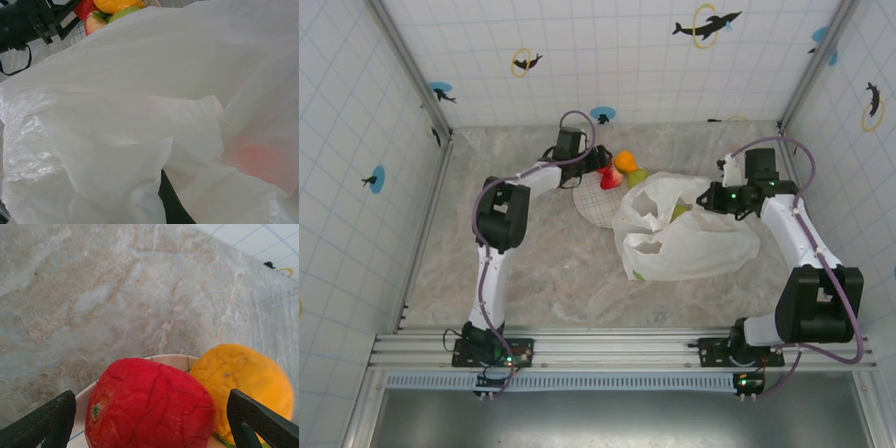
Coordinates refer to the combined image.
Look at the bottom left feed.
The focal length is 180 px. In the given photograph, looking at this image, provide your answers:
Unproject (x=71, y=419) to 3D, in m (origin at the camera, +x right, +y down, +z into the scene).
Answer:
(-0.039, 0.042, 0.091)

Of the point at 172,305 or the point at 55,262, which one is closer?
the point at 55,262

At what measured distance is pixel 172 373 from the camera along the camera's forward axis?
8.8 cm

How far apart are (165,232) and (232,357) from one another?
0.157m

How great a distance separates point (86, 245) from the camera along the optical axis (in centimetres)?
14.3

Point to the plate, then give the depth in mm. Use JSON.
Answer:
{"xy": [172, 359], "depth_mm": 150}

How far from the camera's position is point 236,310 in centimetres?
24.9

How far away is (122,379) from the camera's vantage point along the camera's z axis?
84 millimetres

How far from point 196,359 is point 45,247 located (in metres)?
0.146

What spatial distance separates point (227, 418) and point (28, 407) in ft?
0.369

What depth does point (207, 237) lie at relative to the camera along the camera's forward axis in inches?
9.89

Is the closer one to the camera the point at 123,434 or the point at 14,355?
the point at 123,434

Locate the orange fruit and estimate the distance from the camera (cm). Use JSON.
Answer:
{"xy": [243, 382], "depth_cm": 10.8}

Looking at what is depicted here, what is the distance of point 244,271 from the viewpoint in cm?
29.2

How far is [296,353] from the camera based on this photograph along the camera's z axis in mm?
338

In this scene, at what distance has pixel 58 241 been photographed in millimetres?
131

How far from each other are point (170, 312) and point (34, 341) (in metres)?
0.116

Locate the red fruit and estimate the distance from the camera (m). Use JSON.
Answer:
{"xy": [149, 408], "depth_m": 0.075}

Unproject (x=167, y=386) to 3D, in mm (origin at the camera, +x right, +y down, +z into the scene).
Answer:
(8, 22, 81)

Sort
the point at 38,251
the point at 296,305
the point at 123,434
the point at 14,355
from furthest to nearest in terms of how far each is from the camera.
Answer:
the point at 296,305
the point at 38,251
the point at 14,355
the point at 123,434
